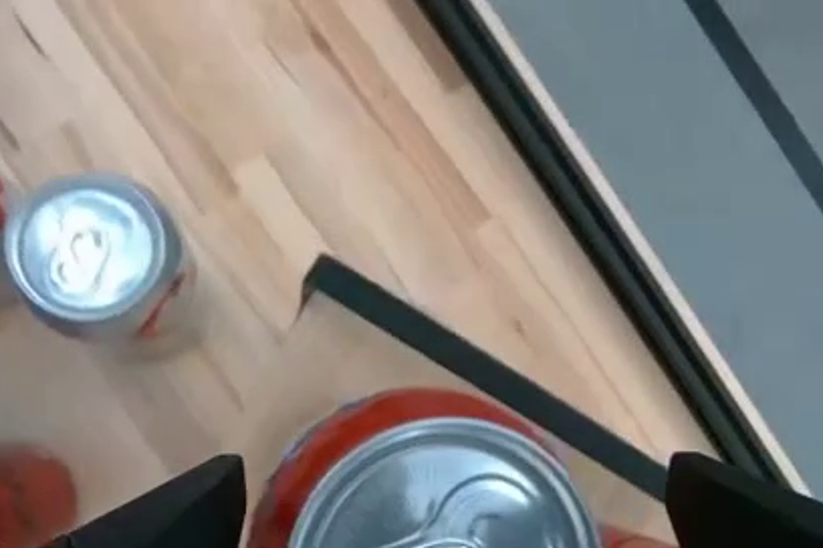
Input: What movement along the gripper's own three axes takes its tips to the silver can located at (99, 262)?
Output: Left 0.120m, up 0.007m, forward 0.139m
